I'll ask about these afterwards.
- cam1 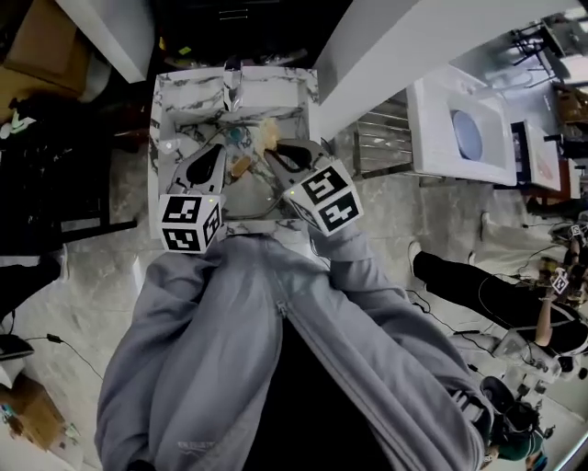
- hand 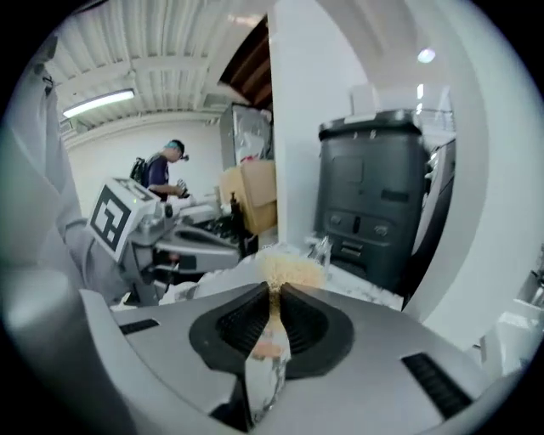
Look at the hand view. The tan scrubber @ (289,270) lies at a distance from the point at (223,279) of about 35.1 cm.
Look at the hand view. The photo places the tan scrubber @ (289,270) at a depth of 10.9 cm.
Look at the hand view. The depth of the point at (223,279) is 37.4 cm.
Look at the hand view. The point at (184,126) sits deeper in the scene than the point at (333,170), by 174.3 cm.
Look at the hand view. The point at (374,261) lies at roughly 52.8 cm from the camera.
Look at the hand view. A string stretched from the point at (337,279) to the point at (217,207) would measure 106.4 cm.
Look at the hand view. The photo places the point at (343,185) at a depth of 58.3 cm.
